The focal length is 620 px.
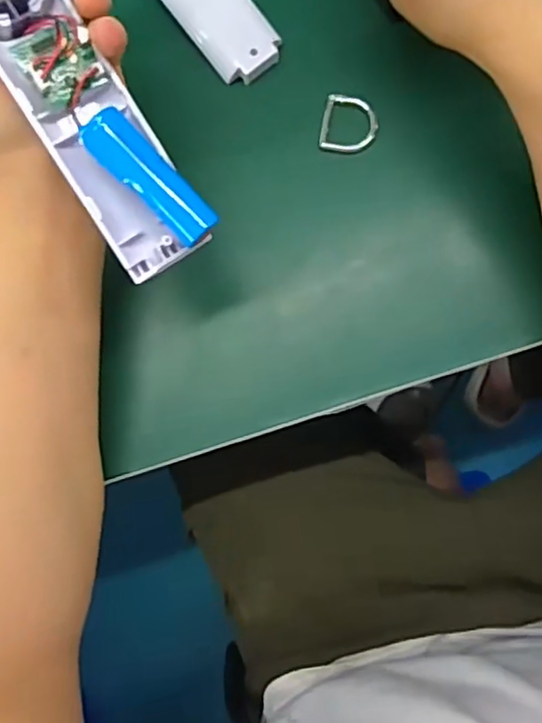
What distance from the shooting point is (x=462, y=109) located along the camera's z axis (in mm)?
350

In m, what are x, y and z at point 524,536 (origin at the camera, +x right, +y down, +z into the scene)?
(0.202, 0.138, 0.506)

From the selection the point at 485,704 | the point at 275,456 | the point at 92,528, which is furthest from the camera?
the point at 275,456

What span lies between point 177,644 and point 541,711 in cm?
89.1

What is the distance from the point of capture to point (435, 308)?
341 mm

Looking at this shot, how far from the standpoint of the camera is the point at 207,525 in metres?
0.555

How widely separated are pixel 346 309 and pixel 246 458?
0.303m

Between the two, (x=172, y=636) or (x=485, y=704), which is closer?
(x=485, y=704)

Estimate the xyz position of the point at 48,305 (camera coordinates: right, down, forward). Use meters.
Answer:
(-0.104, -0.026, 0.285)

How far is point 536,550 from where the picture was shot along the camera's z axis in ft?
1.635

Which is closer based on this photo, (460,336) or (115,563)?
(460,336)

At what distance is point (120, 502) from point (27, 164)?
0.945 m

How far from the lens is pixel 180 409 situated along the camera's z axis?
1.130 ft

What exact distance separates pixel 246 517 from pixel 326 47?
36.9 cm

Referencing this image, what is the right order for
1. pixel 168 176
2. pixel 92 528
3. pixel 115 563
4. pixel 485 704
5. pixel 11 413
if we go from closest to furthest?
pixel 168 176, pixel 11 413, pixel 92 528, pixel 485 704, pixel 115 563

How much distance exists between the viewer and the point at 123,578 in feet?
3.705

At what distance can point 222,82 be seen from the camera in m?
0.364

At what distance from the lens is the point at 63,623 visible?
31.0cm

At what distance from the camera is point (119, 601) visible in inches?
44.21

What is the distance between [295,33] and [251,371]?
0.206 m

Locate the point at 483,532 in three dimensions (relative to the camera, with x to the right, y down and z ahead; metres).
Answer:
(0.174, 0.139, 0.518)

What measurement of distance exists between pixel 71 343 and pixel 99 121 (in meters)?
0.105

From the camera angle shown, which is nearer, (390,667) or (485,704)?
(485,704)
